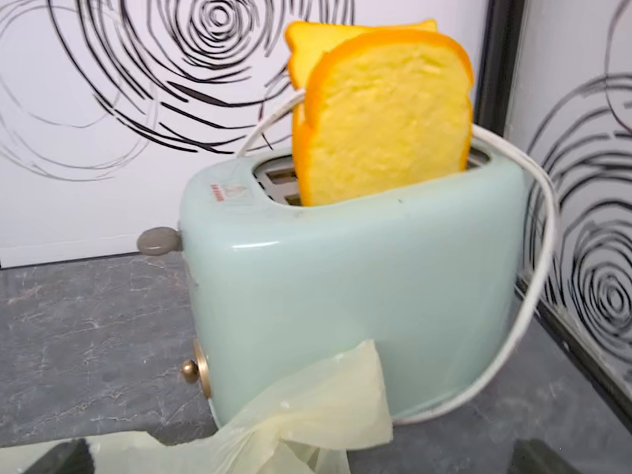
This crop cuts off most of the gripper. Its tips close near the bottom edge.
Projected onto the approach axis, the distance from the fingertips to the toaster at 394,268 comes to 5.7 inches.
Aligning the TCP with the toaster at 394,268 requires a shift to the right.
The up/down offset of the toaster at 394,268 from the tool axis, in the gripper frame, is 1.9 inches down.
